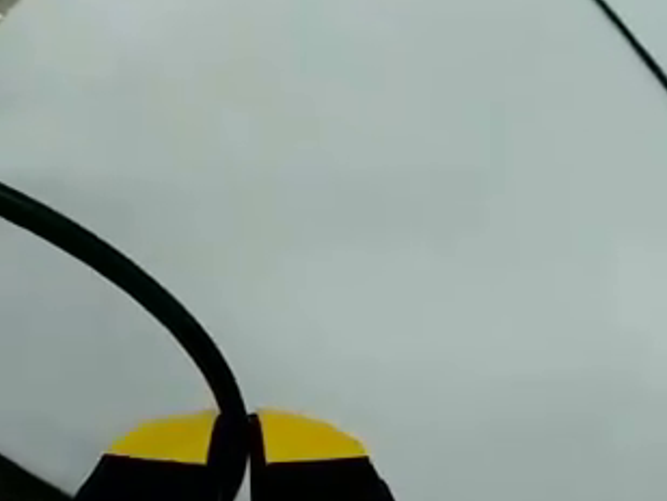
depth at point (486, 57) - 10.9 inches
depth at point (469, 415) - 7.2 inches
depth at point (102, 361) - 8.6 inches
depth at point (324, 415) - 7.6 inches
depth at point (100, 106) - 13.0 inches
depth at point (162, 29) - 14.6 inches
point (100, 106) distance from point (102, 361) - 8.9 inches
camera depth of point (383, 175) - 9.7 inches
